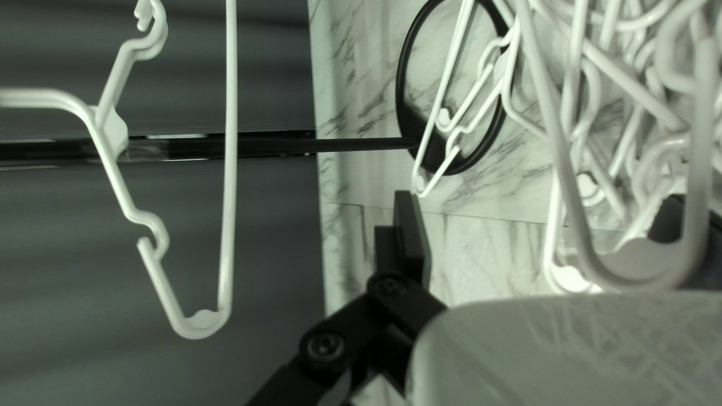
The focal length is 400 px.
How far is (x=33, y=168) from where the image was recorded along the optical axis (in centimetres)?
62.5

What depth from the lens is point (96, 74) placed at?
0.65 meters

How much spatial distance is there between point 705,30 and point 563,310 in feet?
0.62

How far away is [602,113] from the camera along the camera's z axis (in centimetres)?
24.4

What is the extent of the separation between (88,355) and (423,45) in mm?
682

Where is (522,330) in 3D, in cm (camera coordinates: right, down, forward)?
(3.0, 2.2, 7.6)

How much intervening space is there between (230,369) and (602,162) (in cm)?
69.9

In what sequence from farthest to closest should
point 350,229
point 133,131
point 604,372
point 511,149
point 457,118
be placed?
point 133,131 → point 350,229 → point 457,118 → point 511,149 → point 604,372

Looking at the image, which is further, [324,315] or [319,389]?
[324,315]

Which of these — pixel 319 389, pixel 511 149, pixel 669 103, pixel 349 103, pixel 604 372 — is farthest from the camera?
pixel 349 103

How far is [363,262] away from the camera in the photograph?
573 millimetres

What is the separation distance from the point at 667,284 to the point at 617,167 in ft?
0.38

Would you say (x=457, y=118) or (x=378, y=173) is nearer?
(x=457, y=118)

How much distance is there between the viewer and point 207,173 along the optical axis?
72.9 centimetres

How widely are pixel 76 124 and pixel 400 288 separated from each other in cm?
71.9

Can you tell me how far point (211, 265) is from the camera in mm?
733

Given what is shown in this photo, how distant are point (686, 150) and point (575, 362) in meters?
0.19

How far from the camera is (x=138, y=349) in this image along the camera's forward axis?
68.7 centimetres

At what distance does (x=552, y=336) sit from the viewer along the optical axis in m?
0.07

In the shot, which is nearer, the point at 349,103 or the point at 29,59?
the point at 349,103

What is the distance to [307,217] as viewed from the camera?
80.1 centimetres

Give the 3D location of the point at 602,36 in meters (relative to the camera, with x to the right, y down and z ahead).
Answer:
(0.125, -0.092, 0.214)

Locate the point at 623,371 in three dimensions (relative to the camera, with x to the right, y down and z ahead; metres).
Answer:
(0.044, 0.026, 0.069)
